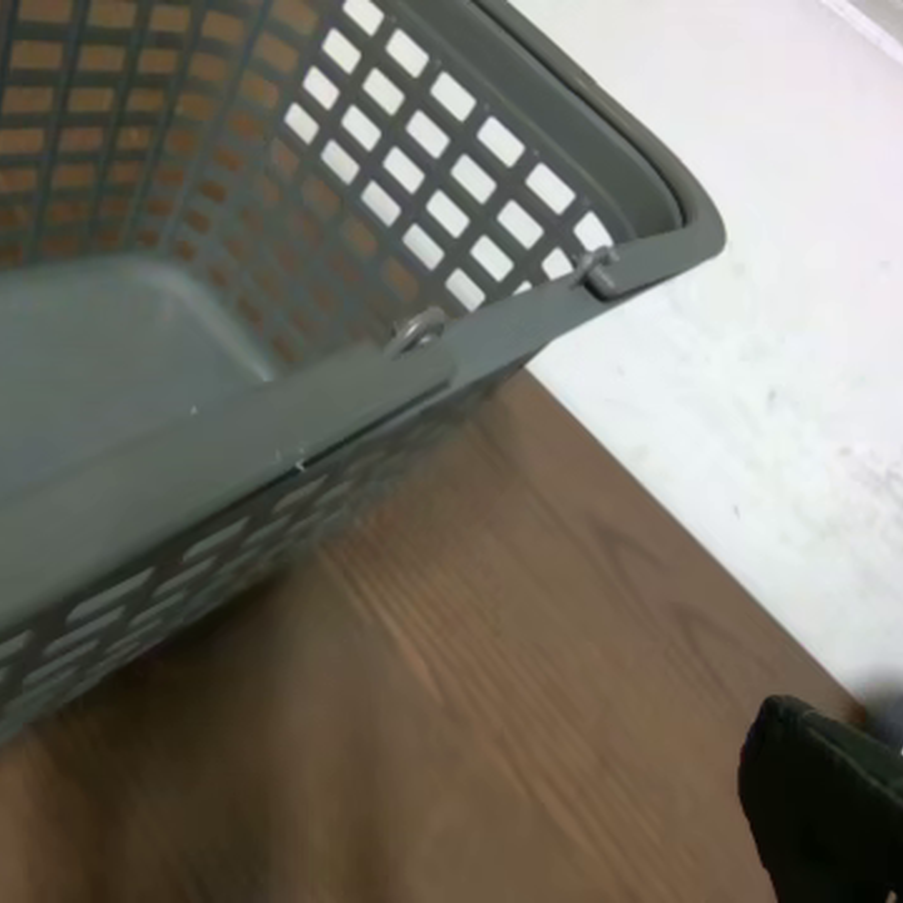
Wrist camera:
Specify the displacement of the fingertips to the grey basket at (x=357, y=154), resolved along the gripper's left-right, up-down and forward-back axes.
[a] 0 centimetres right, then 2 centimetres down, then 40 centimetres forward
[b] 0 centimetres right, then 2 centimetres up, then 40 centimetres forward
b
